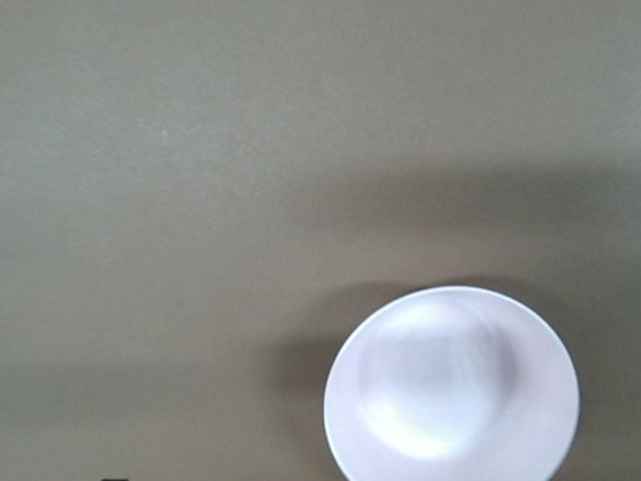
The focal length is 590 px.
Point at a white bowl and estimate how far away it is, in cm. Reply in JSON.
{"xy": [451, 397], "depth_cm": 31.4}
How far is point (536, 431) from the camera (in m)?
0.290
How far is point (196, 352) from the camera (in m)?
0.310
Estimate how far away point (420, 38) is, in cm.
27.9
